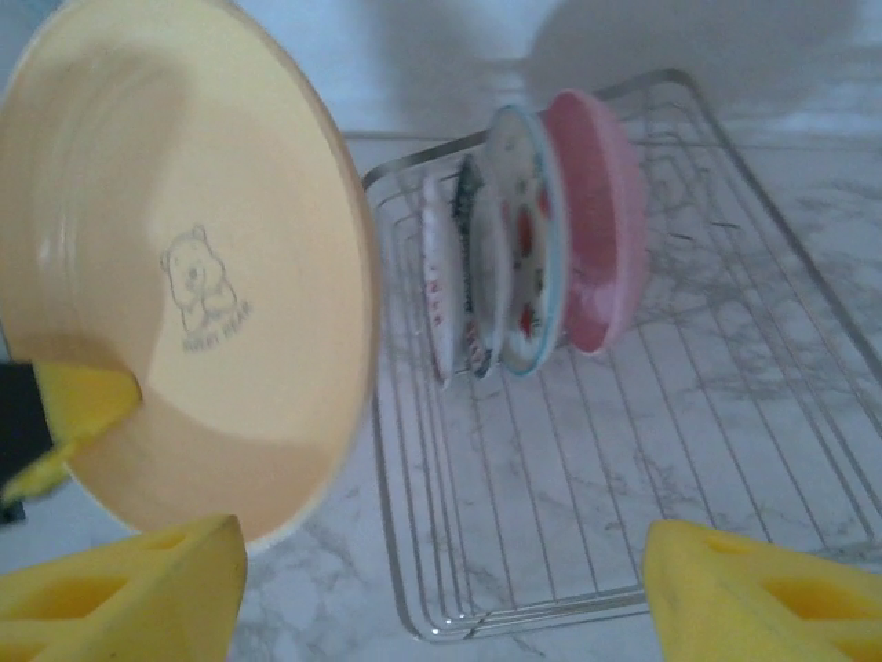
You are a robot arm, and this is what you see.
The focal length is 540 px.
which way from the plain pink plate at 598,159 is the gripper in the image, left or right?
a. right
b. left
b
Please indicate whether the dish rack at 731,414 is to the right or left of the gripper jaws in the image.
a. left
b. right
b
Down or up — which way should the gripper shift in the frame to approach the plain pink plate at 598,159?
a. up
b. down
a
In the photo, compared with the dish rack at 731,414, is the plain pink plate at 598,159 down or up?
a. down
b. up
b
